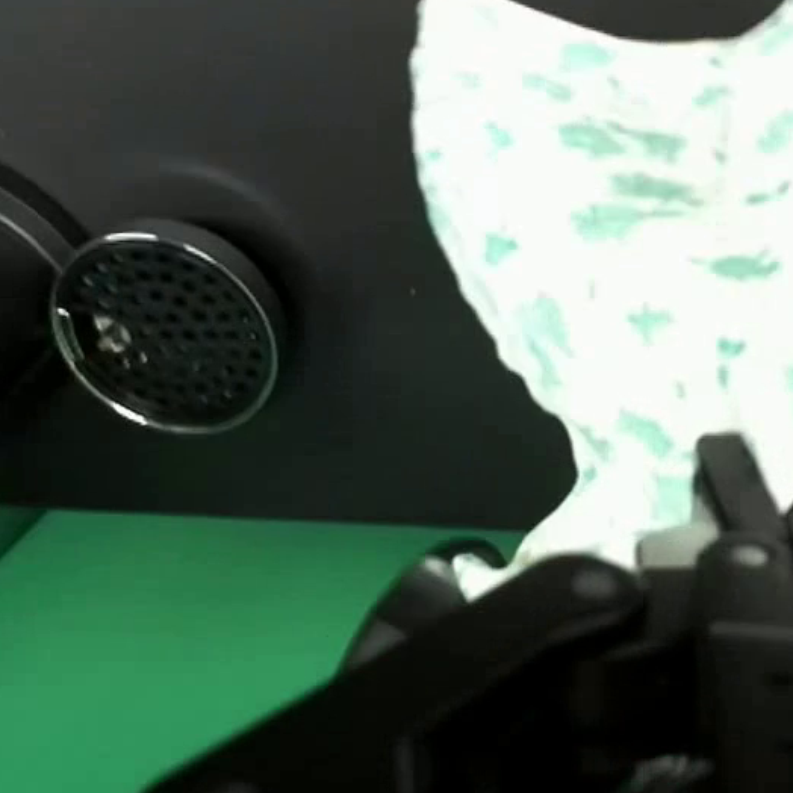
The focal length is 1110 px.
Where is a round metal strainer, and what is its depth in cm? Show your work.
Location: (165, 317)
Edges: (87, 243), (254, 410)
Span in pixels = √((254 − 87)² + (410 − 243)²) = 236 px
Actual span ≈ 8.9 cm
Depth = focal length × actual span ÷ span in pixels = 1110 × 8.9 ÷ 236 = 41.9 cm
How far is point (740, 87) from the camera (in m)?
0.181
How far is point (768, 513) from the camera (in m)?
0.140
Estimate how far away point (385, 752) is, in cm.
9.3
